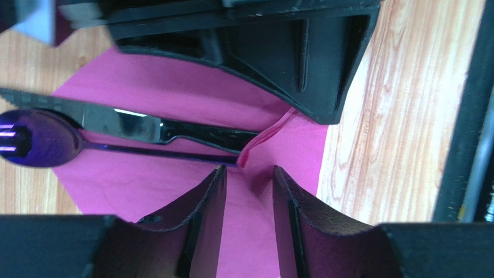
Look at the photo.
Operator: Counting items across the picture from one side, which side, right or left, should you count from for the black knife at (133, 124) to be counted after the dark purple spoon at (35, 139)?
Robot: left
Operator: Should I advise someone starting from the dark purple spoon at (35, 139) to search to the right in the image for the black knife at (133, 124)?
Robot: yes
